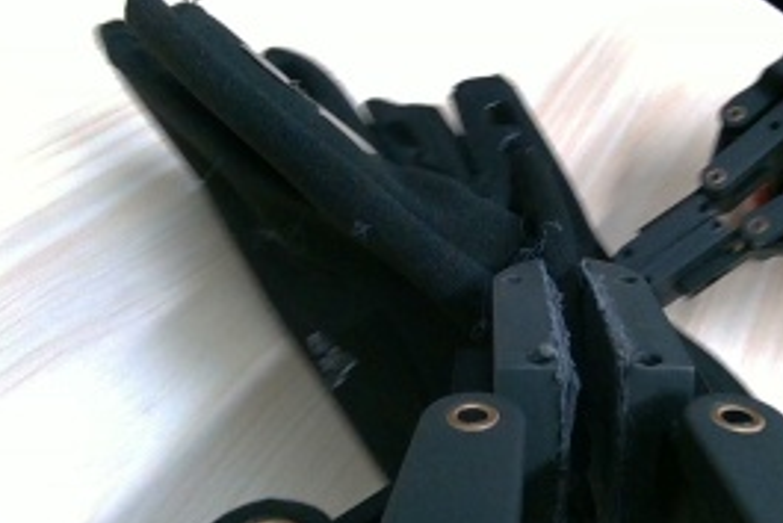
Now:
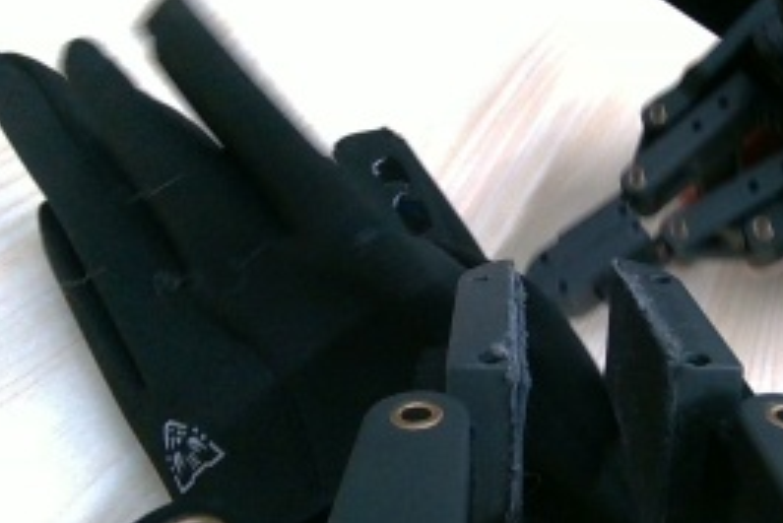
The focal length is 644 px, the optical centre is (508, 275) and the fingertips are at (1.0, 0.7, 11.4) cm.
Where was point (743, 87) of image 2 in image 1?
out of view
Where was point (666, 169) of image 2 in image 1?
[744, 168]
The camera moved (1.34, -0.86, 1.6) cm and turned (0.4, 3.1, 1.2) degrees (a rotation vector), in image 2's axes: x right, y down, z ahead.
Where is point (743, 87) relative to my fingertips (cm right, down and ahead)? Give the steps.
Match in image 1: out of view, so can't triangulate
Depth by eye ≈ 19.0 cm
Right of the camera = (x - centre x) · depth / focal length = (743 - 508) · 19.0 / 644 = 6.9 cm
Down from the camera = (y - centre y) · depth / focal length = (87 - 275) · 19.0 / 644 = -5.5 cm
From the fingertips = (right, down, depth) - fingertips = (6.9, -5.5, 19.0) - (1.0, 0.7, 11.4) = (5.9, -6.2, 7.6) cm
Would the fingertips close on that exact spot? no
